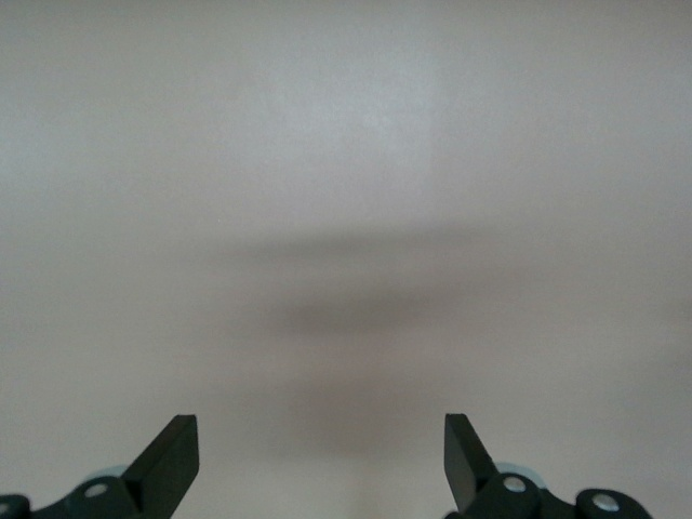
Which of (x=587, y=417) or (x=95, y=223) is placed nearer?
(x=95, y=223)

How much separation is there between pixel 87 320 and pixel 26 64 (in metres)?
0.325

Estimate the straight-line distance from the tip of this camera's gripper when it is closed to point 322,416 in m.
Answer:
0.452

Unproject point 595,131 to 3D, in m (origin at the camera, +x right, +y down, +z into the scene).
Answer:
(0.294, -0.159, 0.497)

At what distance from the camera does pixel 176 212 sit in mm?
532

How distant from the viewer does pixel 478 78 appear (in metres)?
0.487

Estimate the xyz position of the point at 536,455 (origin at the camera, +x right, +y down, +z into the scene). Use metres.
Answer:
(0.266, 0.272, 0.590)

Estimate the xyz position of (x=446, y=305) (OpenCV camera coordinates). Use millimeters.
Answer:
(127, 54, 549)

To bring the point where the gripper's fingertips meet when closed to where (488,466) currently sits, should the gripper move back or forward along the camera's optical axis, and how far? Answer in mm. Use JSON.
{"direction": "back", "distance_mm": 49}

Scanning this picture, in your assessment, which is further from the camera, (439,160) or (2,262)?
(2,262)

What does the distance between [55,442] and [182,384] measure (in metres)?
0.220

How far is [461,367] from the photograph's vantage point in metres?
0.567

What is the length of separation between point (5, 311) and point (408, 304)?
54.8 centimetres

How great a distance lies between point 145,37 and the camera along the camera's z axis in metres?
0.487

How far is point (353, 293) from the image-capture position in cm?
55.0

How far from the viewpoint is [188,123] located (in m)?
0.508

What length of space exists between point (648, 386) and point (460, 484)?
57.9 cm

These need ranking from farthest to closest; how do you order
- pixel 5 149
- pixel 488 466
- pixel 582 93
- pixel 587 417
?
pixel 587 417 → pixel 5 149 → pixel 582 93 → pixel 488 466

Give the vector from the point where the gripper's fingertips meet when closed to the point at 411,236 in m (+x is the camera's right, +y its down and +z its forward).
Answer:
(0.089, -0.098, 0.367)

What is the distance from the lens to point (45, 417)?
60.2 centimetres

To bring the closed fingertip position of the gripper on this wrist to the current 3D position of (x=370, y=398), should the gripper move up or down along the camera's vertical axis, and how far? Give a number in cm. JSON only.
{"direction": "down", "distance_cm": 12.4}

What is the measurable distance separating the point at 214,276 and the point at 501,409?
43.0cm

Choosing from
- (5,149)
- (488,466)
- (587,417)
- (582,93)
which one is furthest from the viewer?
(587,417)

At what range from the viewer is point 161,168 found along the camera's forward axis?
0.520 m

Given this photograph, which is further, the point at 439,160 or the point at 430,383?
the point at 430,383

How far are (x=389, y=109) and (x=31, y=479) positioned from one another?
0.740 metres

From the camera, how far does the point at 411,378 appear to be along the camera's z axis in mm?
573
